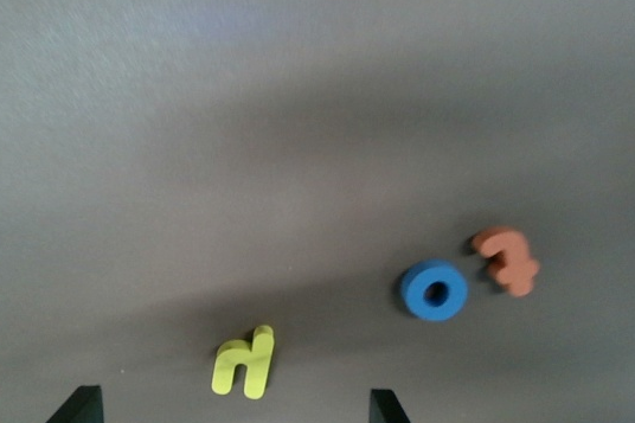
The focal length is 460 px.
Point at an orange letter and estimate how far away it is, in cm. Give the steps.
Pixel: (513, 269)
Edge pixels: (490, 227), (528, 293)
Size in pixels = sqrt((528 - 490)^2 + (293 - 227)^2) = 76 px
True size: about 3.2 cm
Depth = focal length * true size / size in pixels = 460 * 3.2 / 76 = 19.4 cm
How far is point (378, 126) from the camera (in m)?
0.173
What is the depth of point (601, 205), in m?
0.183
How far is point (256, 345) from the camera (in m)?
0.193
